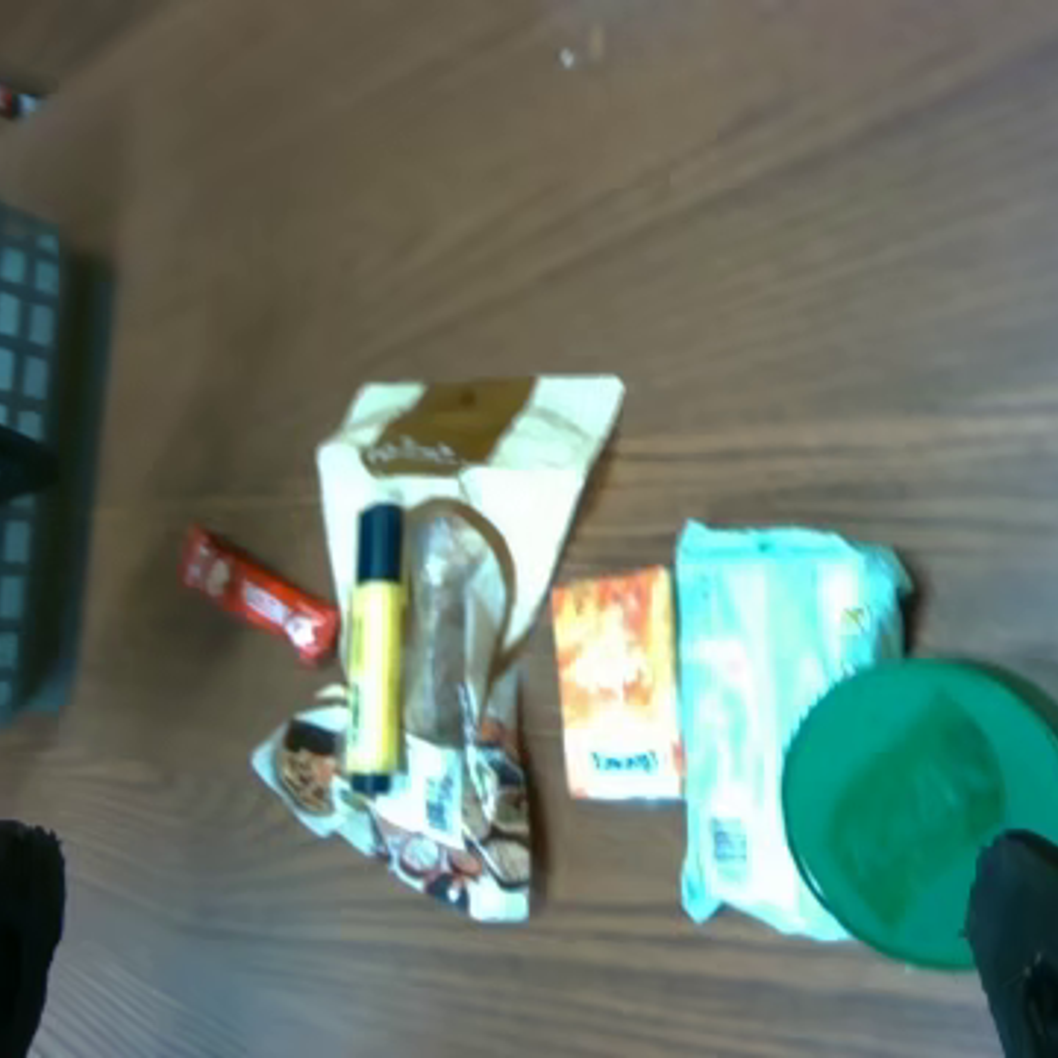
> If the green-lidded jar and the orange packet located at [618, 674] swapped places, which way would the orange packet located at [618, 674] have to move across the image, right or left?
Right.
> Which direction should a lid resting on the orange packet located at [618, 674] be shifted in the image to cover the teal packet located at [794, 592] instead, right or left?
Right.
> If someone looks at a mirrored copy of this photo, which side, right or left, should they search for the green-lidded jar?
Left.
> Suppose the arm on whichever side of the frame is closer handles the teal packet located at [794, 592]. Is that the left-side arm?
No.
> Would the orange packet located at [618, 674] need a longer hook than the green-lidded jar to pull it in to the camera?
Yes.
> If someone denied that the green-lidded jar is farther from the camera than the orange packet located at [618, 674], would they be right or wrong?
Right.
